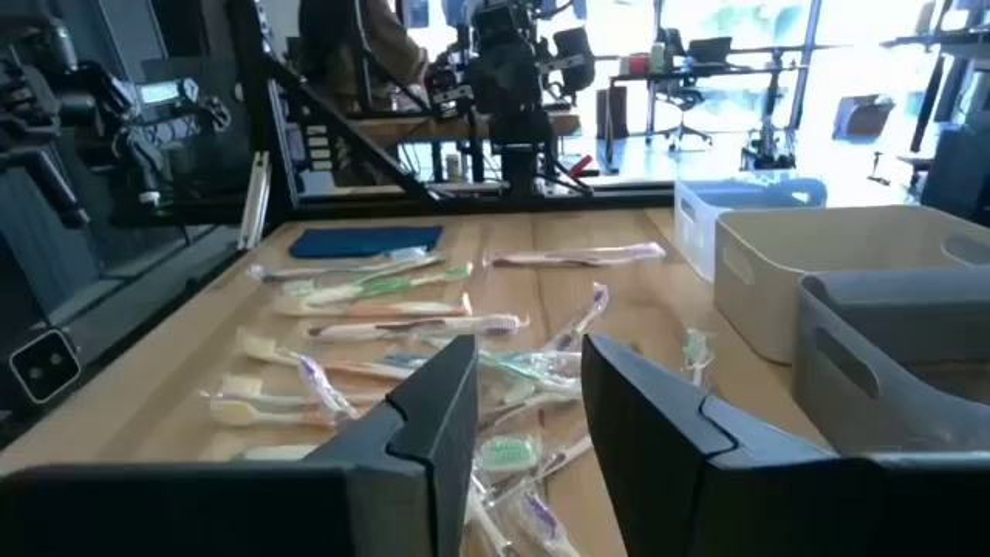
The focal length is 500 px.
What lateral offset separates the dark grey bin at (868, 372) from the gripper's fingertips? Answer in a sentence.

That's 183 mm to the right.

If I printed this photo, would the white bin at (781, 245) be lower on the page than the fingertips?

No.

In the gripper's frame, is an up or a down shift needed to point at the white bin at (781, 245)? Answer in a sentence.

Move the gripper down.

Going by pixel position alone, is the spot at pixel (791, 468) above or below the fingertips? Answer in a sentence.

In the shot, the spot at pixel (791, 468) is below the fingertips.

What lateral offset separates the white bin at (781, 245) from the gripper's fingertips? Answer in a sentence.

That's 253 mm to the right.

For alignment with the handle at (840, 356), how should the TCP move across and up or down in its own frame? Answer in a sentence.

It's 184 mm to the right and 85 mm down.

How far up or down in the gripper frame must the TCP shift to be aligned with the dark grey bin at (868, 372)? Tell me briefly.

About 82 mm down.

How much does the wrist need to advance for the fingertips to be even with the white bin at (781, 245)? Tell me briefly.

Still 340 mm.

